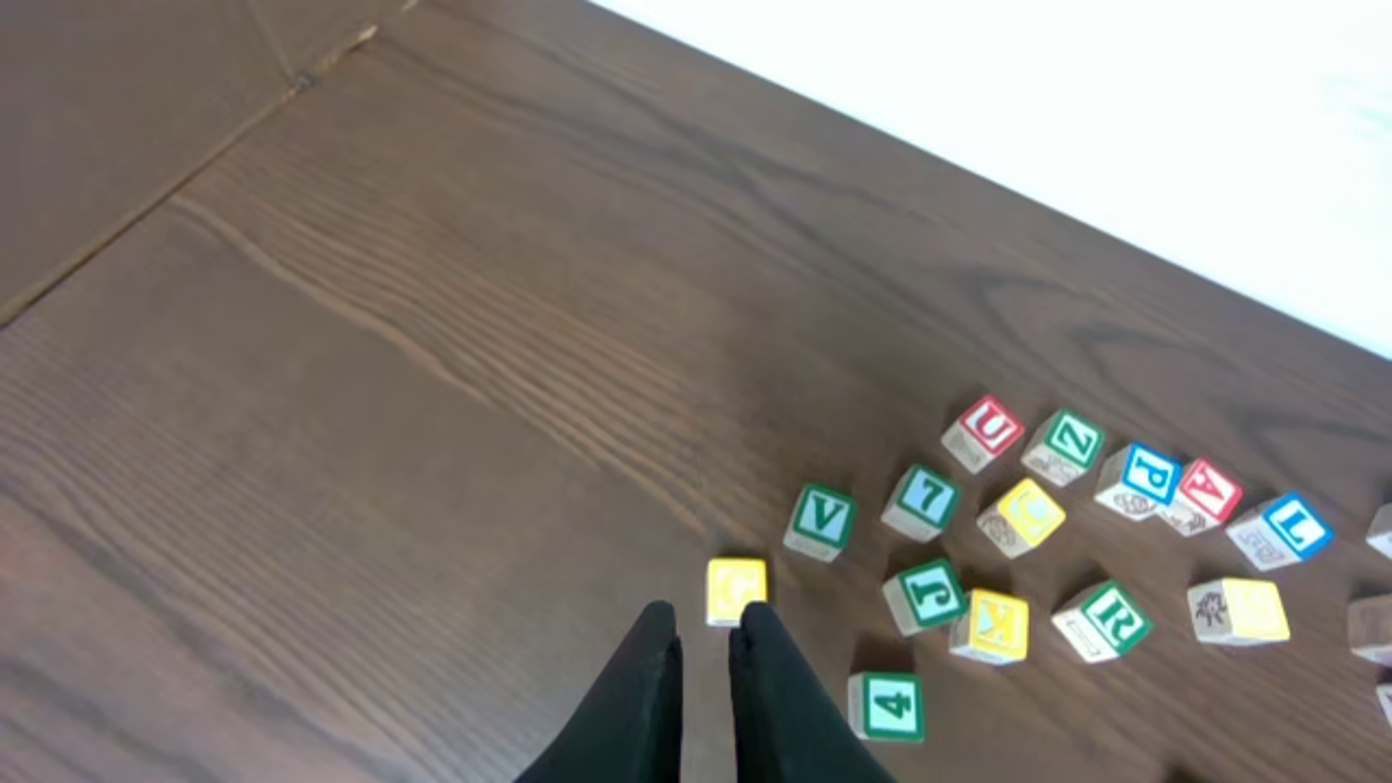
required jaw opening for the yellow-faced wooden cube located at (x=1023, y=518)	1.6 in
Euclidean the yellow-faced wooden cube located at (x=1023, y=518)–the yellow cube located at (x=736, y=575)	6.5 in
